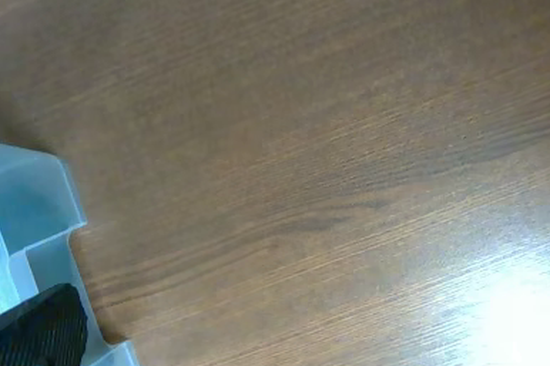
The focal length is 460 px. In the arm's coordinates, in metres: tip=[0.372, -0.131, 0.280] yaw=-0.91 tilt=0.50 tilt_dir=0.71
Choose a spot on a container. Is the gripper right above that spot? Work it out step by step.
Container: at (12, 183)
Where the gripper would land: (313, 207)
Error right in the image ≈ -0.194 m
Error up in the image ≈ 0.021 m
Image right, in the arm's axes = (cos(yaw), sin(yaw)) = (cos(-0.91), sin(-0.91)) = (0.614, -0.790)
Image up, in the arm's axes = (-sin(yaw), cos(yaw)) = (0.790, 0.614)
Move = error right × image right + error up × image up = -0.194 × (0.614, -0.790) + 0.021 × (0.790, 0.614) = (-0.103, 0.166) m
Target = tip + move = (0.372, -0.131) + (-0.103, 0.166) = (0.269, 0.035) m
Length of the move = √((-0.103)² + 0.166²) = 0.195 m
Lined up (within 0.02 m)? 0.195 ≥ 0.02, so no
